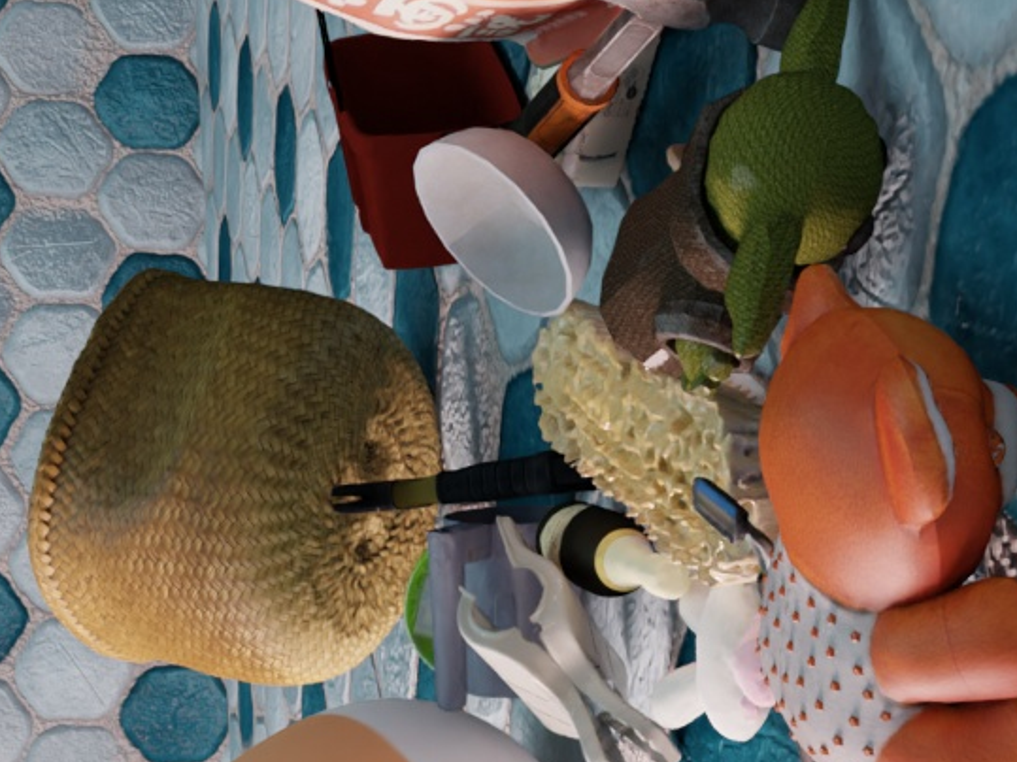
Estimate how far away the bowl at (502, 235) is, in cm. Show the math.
Opposite edges: (425, 146), (576, 297)
Physical span parallel to the image plane ≈ 10.8 cm
Span in the image = √((576 - 425)² + (297 - 146)²) = 214 px
Focal length ≈ 1730 px
Distance from the camera = focal length × physical span / span in the image = 1730 × 10.8 / 214 = 87.3 cm
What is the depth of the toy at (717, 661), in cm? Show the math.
Opposite edges: (731, 584), (731, 741)
Physical span parallel to the image plane ≈ 7.1 cm
Span in the image = 741 - 584 = 157 px
Distance from the camera = focal length × physical span / span in the image = 1730 × 7.1 / 157 = 78.2 cm
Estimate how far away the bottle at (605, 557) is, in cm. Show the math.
Opposite edges: (564, 505), (672, 601)
Physical span parallel to the image plane ≈ 7.5 cm
Span in the image = √((672 - 564)² + (601 - 505)²) = 144 px
Distance from the camera = focal length × physical span / span in the image = 1730 × 7.5 / 144 = 90.1 cm
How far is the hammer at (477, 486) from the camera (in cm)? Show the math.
Opposite edges: (329, 501), (575, 469)
Physical span parallel to the image plane ≈ 15.7 cm
Span in the image = √((575 - 329)² + (501 - 469)²) = 248 px
Distance from the camera = focal length × physical span / span in the image = 1730 × 15.7 / 248 = 109.5 cm
